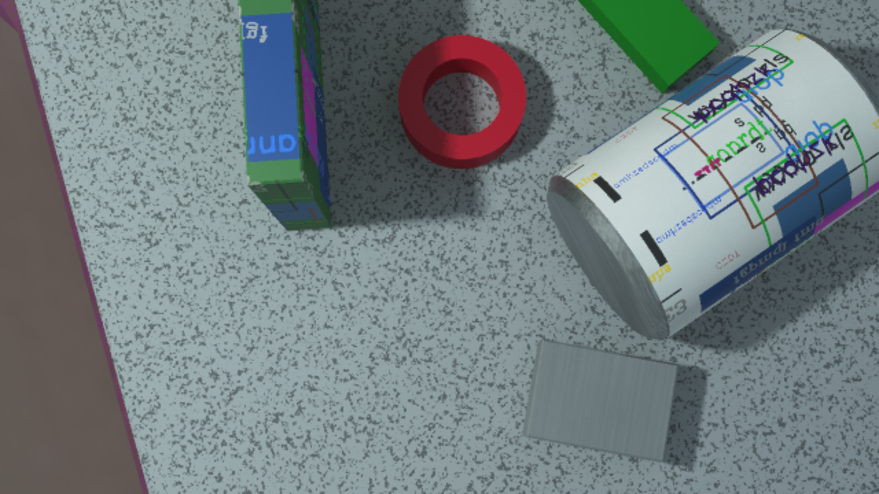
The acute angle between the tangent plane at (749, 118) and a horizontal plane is 19°.
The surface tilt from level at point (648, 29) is 0°.
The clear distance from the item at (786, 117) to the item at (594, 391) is 0.9 centimetres.
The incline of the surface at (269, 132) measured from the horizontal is 0°.
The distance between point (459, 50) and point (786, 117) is 13.2 centimetres.
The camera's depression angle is 82°.
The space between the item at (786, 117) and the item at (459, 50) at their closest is 2.7 centimetres.
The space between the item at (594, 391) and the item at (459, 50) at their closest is 7.6 centimetres.
